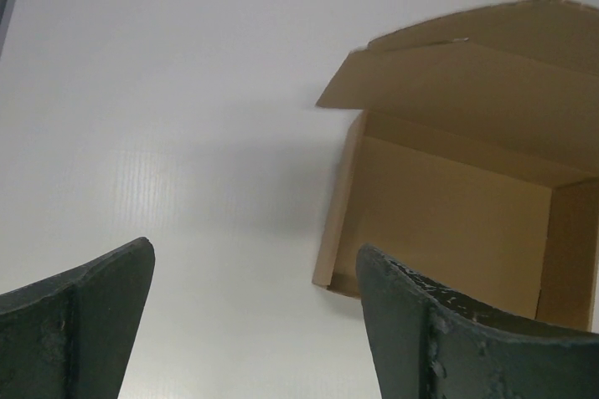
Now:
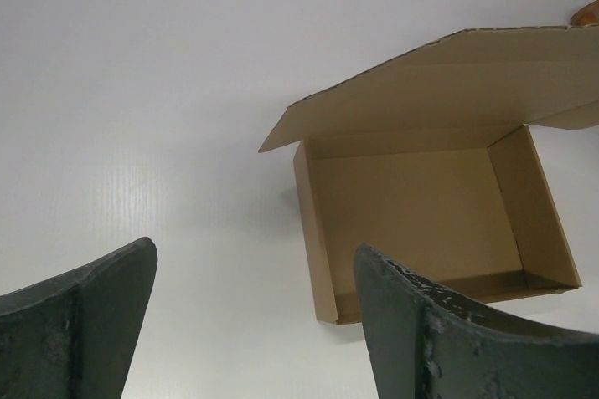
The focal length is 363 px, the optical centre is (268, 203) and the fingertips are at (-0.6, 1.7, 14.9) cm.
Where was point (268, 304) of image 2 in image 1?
[275, 301]
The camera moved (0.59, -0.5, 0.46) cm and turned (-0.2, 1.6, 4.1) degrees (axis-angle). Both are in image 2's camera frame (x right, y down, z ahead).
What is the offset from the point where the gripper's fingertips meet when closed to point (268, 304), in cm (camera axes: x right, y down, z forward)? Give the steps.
Match in image 1: (275, 301)
Lens distortion: small
Without the rotation = (275, 301) rotated by (0.2, -1.6, -4.1) degrees = (272, 299)
Shift in y = 299 - 304 = -5 px, too small to triangulate
Depth: about 37.2 cm
Right of the camera = (x - centre x) * depth / focal length = (268 - 268) * 37.2 / 363 = 0.0 cm
Down from the camera = (y - centre y) * depth / focal length = (304 - 203) * 37.2 / 363 = 10.4 cm
Offset = (right, down, depth) - fingertips = (0.0, 10.4, 37.2) - (-0.6, 1.7, 14.9) = (0.6, 8.7, 22.3) cm
Between the fingers? no
